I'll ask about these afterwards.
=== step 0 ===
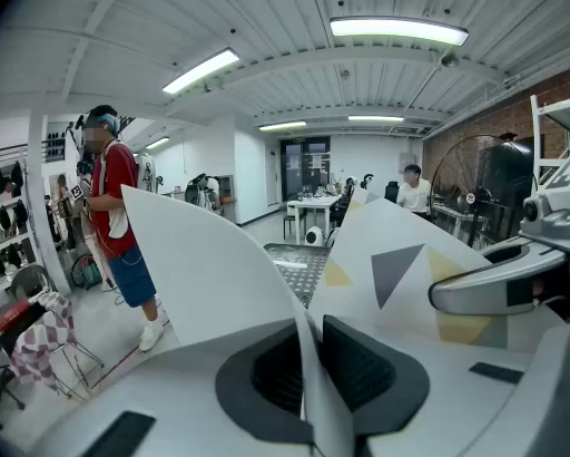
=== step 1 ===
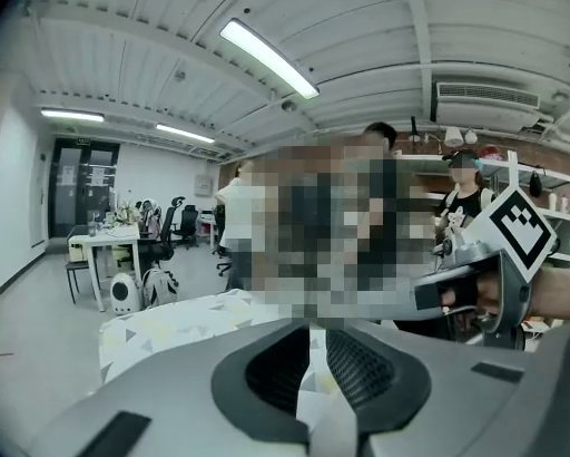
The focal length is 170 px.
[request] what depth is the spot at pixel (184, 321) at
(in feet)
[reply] 1.8
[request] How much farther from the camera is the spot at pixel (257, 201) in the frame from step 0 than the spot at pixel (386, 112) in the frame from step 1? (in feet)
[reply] 8.9
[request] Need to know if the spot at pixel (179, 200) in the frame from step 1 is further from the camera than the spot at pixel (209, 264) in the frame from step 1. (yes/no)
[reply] no
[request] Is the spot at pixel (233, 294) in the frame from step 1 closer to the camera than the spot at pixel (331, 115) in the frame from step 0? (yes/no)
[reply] yes
